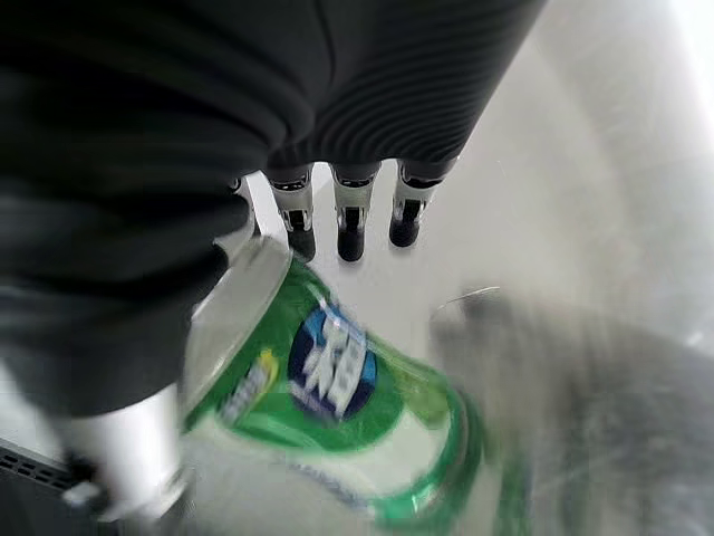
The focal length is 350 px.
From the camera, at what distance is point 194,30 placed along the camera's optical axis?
0.04m

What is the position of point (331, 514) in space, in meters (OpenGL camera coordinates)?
(-0.004, -0.116, -0.179)

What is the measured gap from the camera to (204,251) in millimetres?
63

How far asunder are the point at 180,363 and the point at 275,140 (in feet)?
0.15

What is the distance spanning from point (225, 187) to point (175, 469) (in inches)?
2.46

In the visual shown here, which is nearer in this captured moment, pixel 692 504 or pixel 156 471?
pixel 156 471

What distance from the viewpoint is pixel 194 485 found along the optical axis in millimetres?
209

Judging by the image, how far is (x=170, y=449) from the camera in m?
0.08

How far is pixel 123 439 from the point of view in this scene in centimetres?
6.8

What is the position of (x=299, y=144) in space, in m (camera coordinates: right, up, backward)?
(-0.009, 0.030, -0.075)

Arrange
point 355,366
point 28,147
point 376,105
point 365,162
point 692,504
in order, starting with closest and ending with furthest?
point 28,147, point 376,105, point 365,162, point 355,366, point 692,504

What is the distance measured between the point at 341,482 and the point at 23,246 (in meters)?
0.15

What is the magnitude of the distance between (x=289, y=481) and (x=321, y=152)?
0.18m

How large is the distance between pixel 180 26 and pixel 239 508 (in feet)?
0.77

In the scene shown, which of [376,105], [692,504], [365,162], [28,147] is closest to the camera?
[28,147]

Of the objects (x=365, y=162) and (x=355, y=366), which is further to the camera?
(x=355, y=366)

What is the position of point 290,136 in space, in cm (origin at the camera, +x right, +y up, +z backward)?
(-0.9, 2.7, -6.4)

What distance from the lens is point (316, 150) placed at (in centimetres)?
7.8

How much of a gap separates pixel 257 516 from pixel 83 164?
21.7cm

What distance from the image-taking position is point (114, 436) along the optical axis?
67 mm

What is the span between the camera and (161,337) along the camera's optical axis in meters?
0.06

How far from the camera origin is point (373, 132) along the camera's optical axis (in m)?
0.07
